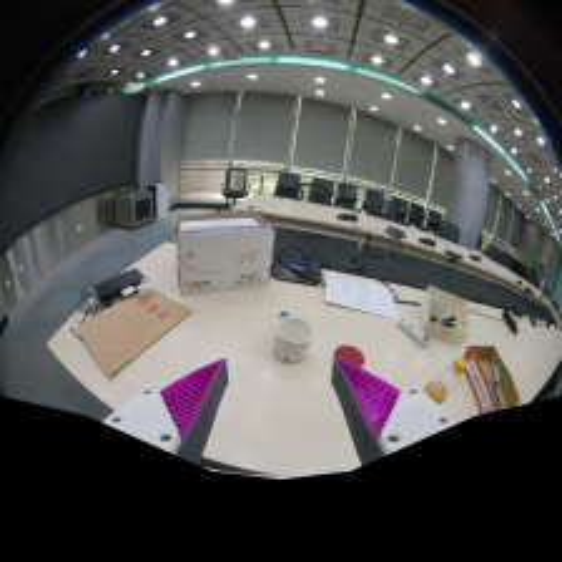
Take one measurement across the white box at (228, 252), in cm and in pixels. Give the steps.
Physical size ≈ 30.1 cm
Endpoints: (179, 256), (272, 249)
Size in pixels = sqrt((272 - 179)^2 + (256 - 249)^2) = 93 px
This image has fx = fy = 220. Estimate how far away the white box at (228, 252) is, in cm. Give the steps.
Distance = focal length * physical size / size in pixels = 220 * 30.1 / 93 = 71.2 cm
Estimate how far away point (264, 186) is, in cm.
486.4
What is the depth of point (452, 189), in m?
3.284
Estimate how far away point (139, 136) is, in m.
2.810
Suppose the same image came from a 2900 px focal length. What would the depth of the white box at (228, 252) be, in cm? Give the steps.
Distance = focal length * physical size / size in pixels = 2900 * 30.1 / 93 = 938.6 cm
